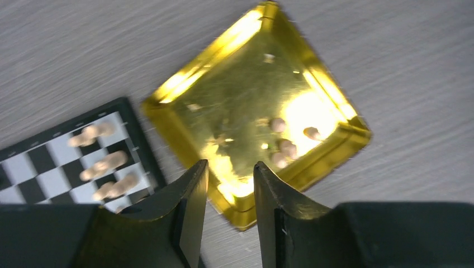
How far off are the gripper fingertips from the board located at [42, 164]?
about 272 millimeters
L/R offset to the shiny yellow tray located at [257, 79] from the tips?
right 30 millimeters
